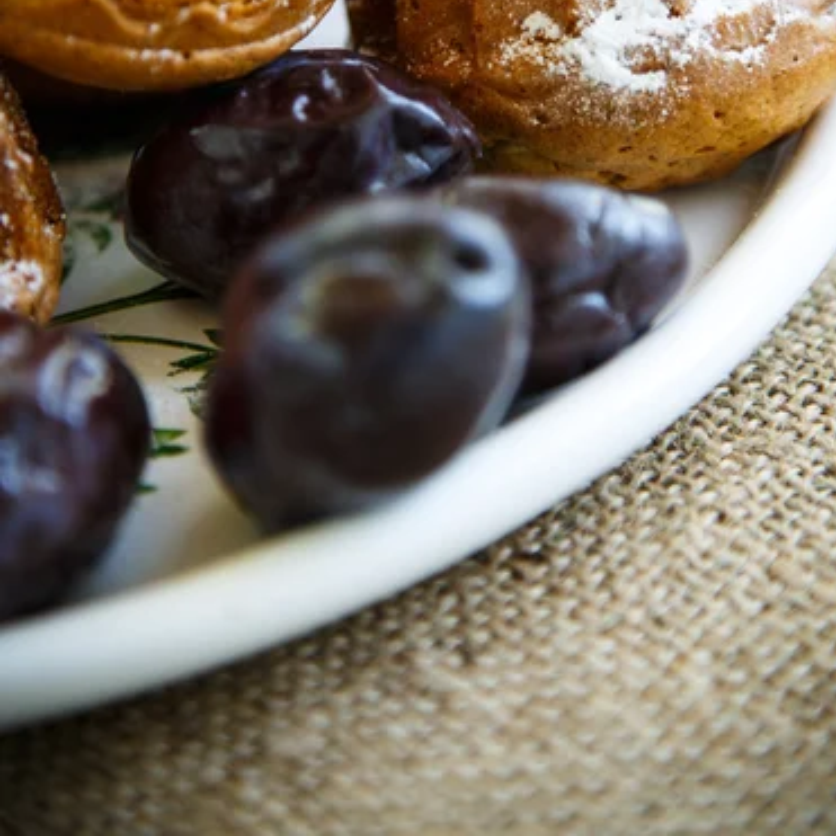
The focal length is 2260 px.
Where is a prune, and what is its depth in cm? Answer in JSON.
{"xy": [285, 156], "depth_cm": 26.6}
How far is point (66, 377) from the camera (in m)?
0.233
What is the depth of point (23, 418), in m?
0.228
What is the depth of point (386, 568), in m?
0.236
